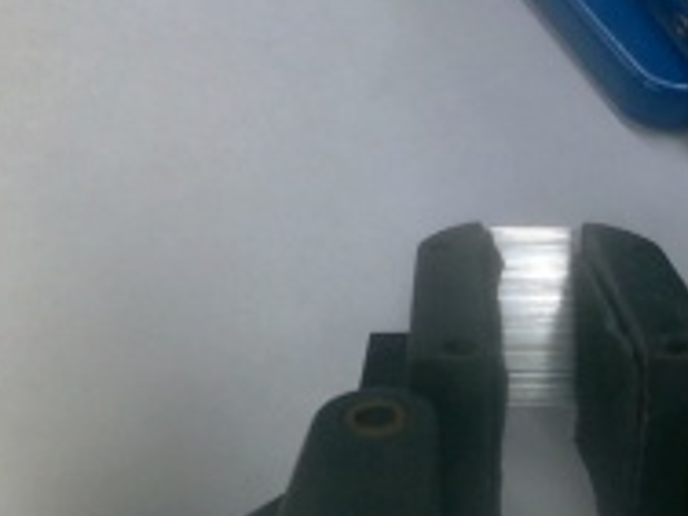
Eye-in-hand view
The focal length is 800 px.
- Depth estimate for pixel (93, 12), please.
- Around 15.8 centimetres
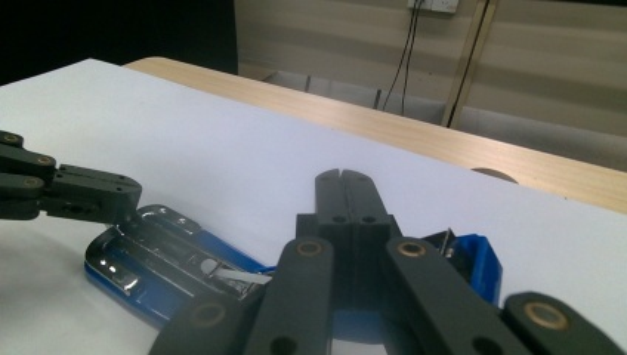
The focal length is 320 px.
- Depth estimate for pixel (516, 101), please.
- Around 122.1 centimetres
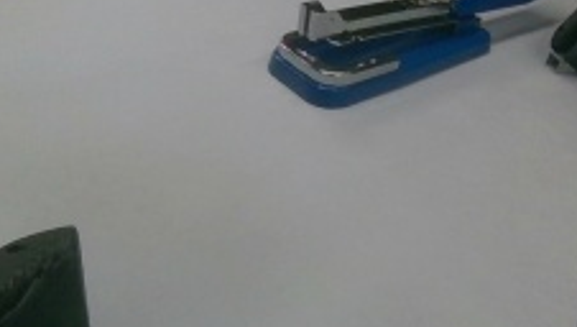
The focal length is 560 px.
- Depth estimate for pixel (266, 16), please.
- Around 36.2 centimetres
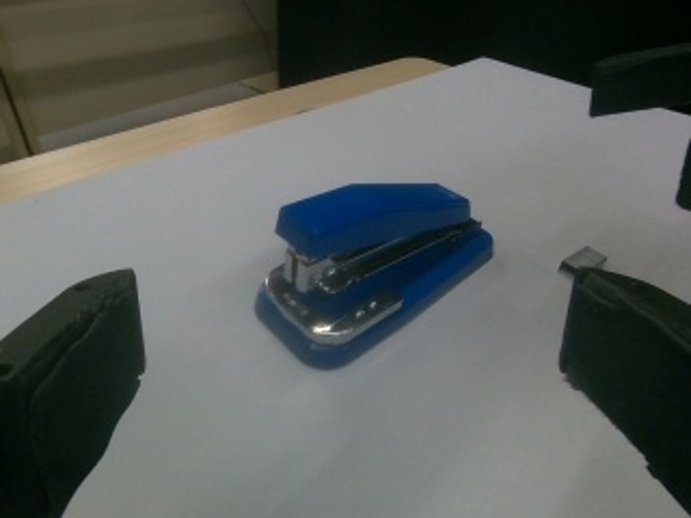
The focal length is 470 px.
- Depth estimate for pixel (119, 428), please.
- Around 16.9 centimetres
